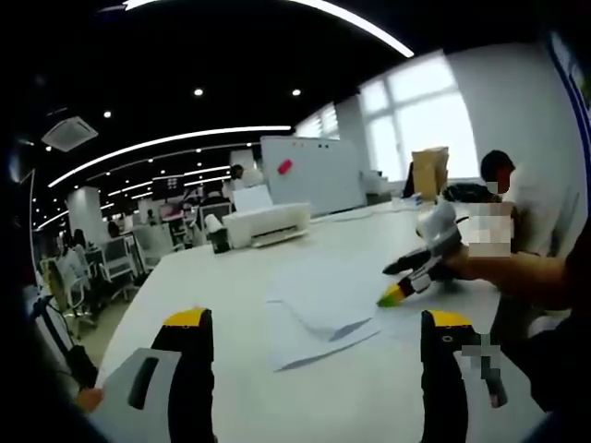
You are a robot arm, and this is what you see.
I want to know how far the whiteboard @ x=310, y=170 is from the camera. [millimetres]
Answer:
It's 1368 millimetres away.
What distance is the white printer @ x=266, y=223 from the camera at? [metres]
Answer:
Looks like 0.871 metres.
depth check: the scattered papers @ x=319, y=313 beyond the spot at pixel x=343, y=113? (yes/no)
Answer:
no
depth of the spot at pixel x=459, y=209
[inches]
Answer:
About 36.7 inches.
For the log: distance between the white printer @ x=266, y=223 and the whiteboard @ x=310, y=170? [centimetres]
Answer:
Looks like 65.7 centimetres.
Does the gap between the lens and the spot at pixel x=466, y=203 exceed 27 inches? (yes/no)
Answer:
yes
